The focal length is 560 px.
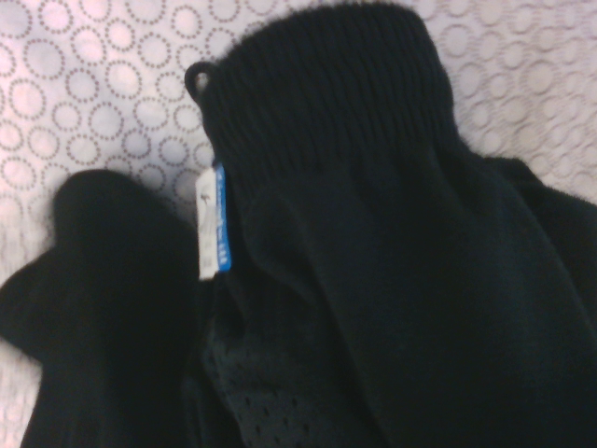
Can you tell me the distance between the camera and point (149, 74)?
0.24m

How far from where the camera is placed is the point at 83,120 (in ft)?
0.79

